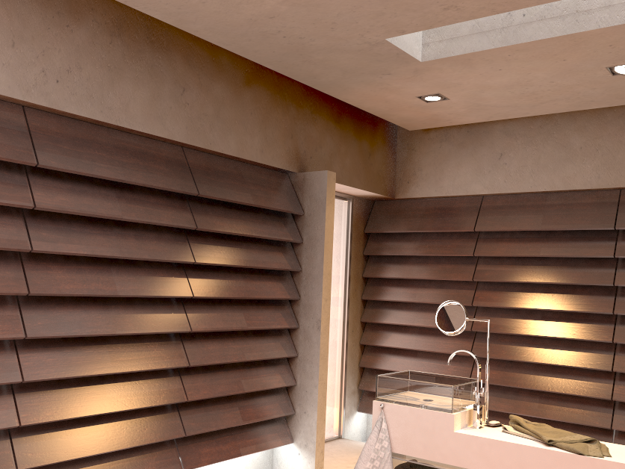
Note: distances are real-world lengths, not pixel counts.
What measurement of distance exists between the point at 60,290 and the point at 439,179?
3333 millimetres

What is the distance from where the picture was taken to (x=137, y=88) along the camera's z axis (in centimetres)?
343

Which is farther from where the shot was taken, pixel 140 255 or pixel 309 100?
pixel 309 100

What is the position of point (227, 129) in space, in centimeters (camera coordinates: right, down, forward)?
(-51, -63, 397)

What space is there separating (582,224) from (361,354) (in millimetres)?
2060

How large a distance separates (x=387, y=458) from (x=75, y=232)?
5.99 ft

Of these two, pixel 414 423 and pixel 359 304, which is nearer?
pixel 414 423

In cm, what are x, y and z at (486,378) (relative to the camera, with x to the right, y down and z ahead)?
(85, 70, 326)

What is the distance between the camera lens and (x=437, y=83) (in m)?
4.08

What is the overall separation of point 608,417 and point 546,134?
79.7 inches

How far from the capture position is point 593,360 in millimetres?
4554

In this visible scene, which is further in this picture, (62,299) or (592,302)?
(592,302)

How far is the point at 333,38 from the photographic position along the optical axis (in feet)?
11.2

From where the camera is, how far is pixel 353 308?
5549 mm

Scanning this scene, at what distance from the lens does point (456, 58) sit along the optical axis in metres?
3.64

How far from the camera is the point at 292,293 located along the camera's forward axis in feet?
14.3

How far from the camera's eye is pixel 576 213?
4737mm

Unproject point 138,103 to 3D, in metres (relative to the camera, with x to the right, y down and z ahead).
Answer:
(-0.91, -0.68, 3.43)

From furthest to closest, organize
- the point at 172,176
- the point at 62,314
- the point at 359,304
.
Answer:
the point at 359,304, the point at 172,176, the point at 62,314

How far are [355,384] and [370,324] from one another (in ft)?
1.72

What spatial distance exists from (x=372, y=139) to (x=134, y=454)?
307cm

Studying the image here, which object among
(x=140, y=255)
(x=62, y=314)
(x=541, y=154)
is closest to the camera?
(x=62, y=314)

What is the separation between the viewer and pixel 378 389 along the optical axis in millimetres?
3255
